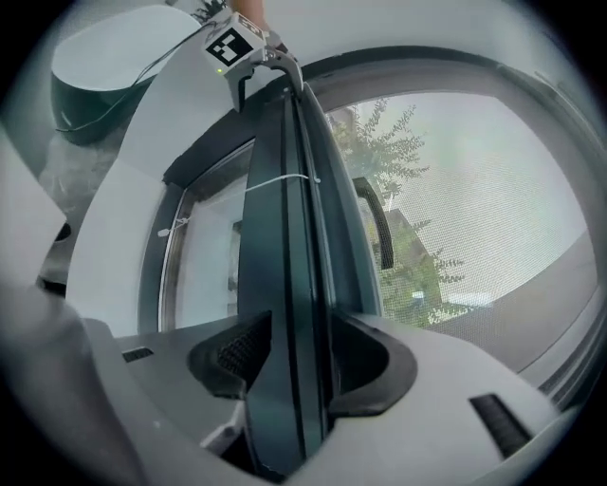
**What's the front-to-back distance from the spot at pixel (x=265, y=130) to the spot at pixel (x=184, y=203), relative to the camera? Answer in cm. Roughly is fine. Leave out the unit.**
38

**What's the front-to-back distance from the spot at pixel (x=271, y=161) to the spot at pixel (x=178, y=180), relative to the camera? Answer in cm. Roughly is fine. Leave out the unit.**
36

**What's the front-to-back distance from the spot at pixel (x=193, y=287) to the spot at pixel (x=186, y=249), relative to the camera? Answer in cm. Roughly is fine. Leave out the unit.**
7

**the camera and the spot at pixel (x=201, y=200) more than 110cm apart? Reply YES or NO.**
NO.

